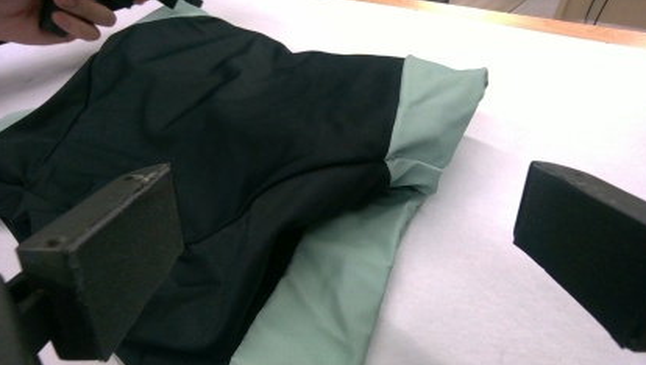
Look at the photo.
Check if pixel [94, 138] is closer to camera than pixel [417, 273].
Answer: no
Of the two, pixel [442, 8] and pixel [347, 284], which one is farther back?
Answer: pixel [442, 8]
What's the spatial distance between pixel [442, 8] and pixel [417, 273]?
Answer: around 441 mm
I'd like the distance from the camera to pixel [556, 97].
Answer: around 259 mm
